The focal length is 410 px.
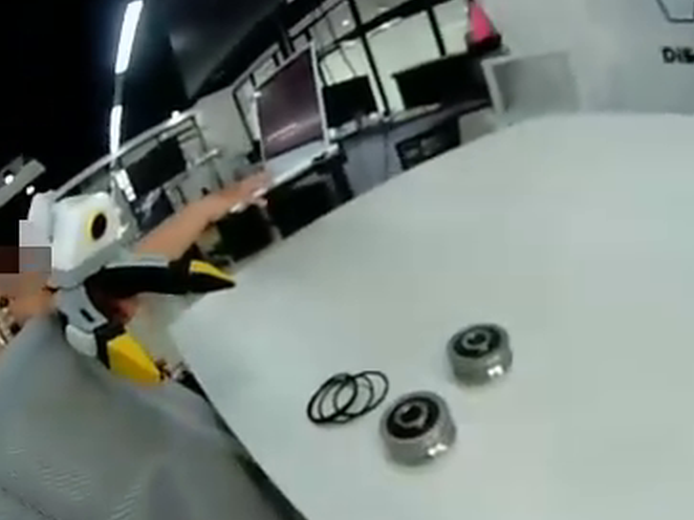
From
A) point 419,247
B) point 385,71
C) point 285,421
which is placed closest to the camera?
point 285,421

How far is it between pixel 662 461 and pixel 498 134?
3.210 ft

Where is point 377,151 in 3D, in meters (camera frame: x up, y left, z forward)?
(0.629, -0.152, 2.303)

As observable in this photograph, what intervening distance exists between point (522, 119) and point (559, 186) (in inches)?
60.19

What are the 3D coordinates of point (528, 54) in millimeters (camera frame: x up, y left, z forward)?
(995, -747, 1570)

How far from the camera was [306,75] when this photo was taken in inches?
31.33

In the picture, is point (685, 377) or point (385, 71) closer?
point (685, 377)

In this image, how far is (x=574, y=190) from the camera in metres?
0.46

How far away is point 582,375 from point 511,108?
6.245ft

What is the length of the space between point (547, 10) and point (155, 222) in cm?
361.7

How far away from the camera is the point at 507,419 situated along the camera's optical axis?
19.8cm

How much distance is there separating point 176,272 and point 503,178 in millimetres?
492

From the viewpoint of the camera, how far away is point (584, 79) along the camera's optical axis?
6.592 feet

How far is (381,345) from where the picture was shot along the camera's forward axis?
317mm

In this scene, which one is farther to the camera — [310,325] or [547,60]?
[547,60]

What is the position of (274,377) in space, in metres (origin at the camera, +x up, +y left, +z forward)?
(-0.099, 0.066, 0.340)

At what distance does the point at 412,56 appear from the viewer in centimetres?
363.1

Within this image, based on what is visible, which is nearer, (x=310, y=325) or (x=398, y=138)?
(x=310, y=325)

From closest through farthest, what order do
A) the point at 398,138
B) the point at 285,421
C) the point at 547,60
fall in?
the point at 285,421, the point at 547,60, the point at 398,138

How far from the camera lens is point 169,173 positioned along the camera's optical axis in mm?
3504

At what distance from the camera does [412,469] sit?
0.643 ft

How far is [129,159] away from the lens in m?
4.68

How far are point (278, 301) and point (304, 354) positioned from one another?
151mm
